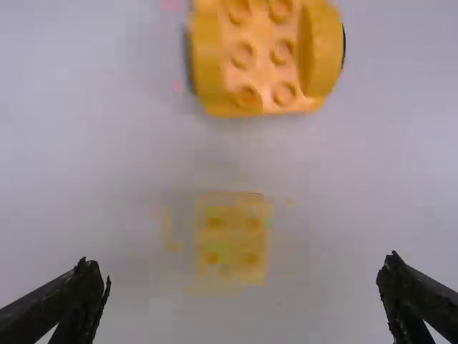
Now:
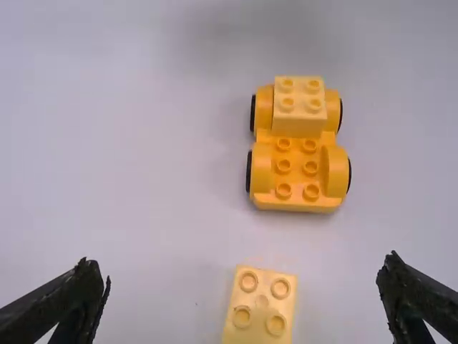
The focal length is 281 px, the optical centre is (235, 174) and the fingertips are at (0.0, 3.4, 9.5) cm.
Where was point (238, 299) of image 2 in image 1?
[206, 237]
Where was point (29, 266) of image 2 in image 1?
out of view
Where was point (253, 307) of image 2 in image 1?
[224, 245]
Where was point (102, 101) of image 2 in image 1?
out of view
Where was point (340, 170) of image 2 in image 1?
[330, 56]
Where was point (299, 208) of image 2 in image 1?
[268, 116]
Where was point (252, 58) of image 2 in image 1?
out of view
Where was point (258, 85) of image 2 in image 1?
out of view
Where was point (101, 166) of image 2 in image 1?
out of view
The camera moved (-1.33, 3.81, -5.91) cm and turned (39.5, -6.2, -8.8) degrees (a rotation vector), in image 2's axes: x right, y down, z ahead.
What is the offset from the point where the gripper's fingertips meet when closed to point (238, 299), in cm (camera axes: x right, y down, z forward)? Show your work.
In image 1: (206, 237)
Lens distortion: small
Without the rotation = (206, 237) rotated by (-39.5, 6.2, 8.8) degrees = (195, 524)
Shift in y = 524 - 299 = 225 px
Pixels from centre = 524 - 174 = 350 px
Depth = (focal length × move down - pixels from centre × move ahead) / shift = (281 × 3.81 - 350 × (-5.91)) / 225 = (1070.61 - (-2068.5)) / 225 = 3139.11 / 225 = 14.0 cm
Right of the camera = (x - centre x) × depth / focal length = (238 - 235) × 14.0 / 281 = 0.1 cm
Down from the camera = (y - centre y) × depth / focal length = (299 - 174) × 14.0 / 281 = 6.2 cm
Offset = (right, down, depth) - fingertips = (0.1, 6.2, 14.0) - (0.0, 3.4, 9.5) = (0.1, 2.8, 4.5) cm
Would closing now pinch that exact spot? no
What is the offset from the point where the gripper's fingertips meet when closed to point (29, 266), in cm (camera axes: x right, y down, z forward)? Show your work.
In image 1: out of view, so can't triangulate
Depth by eye ≈ 16.9 cm
Right of the camera ≈ -12.6 cm
Down from the camera ≈ 5.6 cm
Offset = (right, down, depth) - fingertips = (-12.6, 5.6, 16.9) - (0.0, 3.4, 9.5) = (-12.6, 2.2, 7.4) cm
Would closing now pinch that exact spot? no
